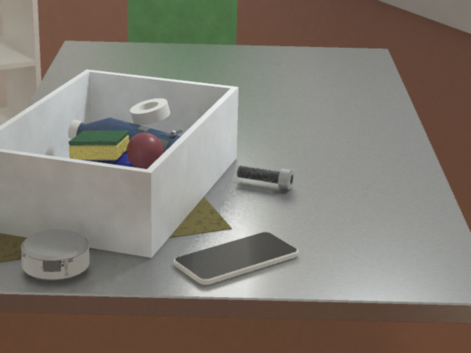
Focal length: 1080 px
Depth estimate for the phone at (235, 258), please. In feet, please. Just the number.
4.6
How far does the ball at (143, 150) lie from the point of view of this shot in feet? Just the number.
4.9
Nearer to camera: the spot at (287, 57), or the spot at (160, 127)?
spot at (160, 127)
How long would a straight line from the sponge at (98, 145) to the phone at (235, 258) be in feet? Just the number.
0.8
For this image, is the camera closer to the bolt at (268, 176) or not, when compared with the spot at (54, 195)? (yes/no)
no
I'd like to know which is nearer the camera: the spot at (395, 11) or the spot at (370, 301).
spot at (370, 301)
